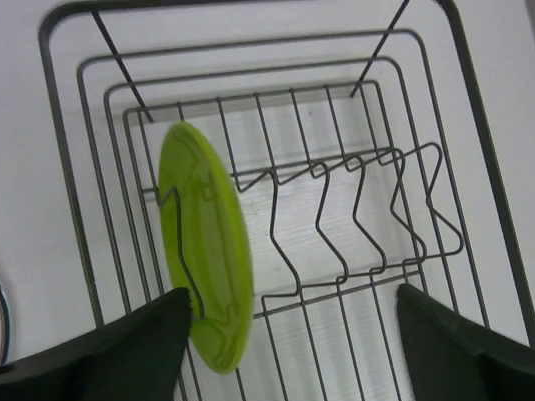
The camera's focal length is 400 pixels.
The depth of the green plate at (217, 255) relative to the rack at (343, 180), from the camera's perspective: closer.
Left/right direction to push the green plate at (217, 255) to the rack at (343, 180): right.
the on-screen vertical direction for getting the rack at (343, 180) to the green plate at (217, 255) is down
